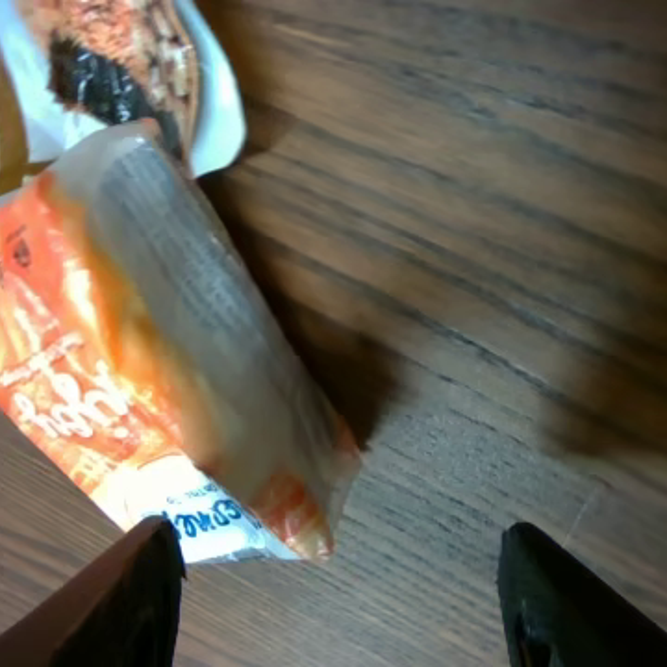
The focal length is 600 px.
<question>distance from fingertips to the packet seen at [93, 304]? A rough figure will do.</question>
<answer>Around 0.05 metres</answer>
